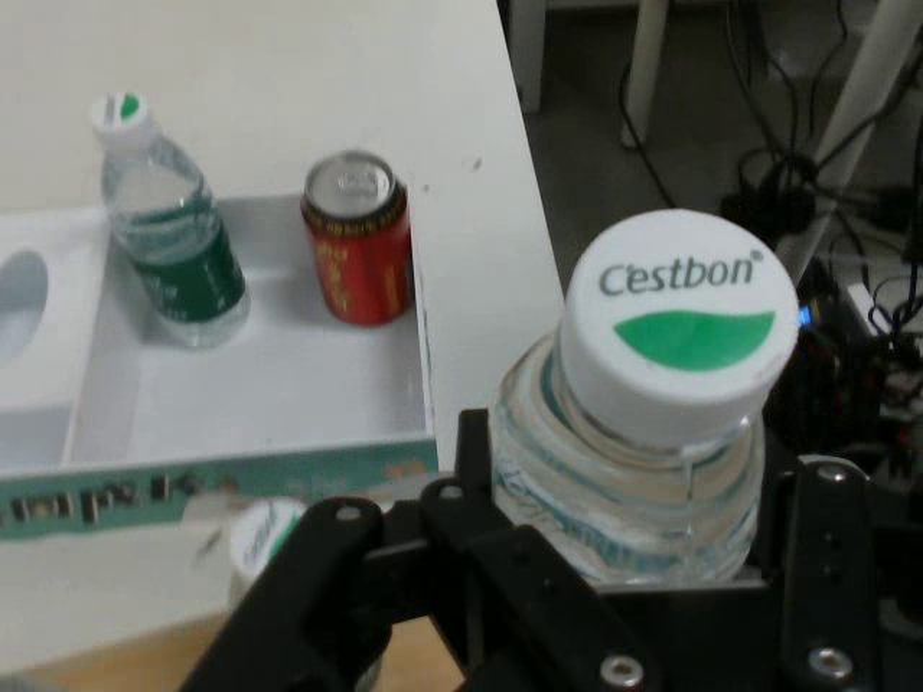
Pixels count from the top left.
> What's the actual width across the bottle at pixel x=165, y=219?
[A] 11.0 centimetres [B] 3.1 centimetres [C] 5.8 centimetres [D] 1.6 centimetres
C
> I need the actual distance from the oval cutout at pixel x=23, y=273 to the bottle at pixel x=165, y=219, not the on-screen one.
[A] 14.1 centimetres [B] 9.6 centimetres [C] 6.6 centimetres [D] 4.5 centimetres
A
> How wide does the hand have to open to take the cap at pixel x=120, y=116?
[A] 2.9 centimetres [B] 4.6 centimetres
A
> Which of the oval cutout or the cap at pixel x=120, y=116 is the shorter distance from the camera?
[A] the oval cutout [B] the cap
B
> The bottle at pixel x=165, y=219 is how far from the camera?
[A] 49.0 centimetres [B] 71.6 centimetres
A
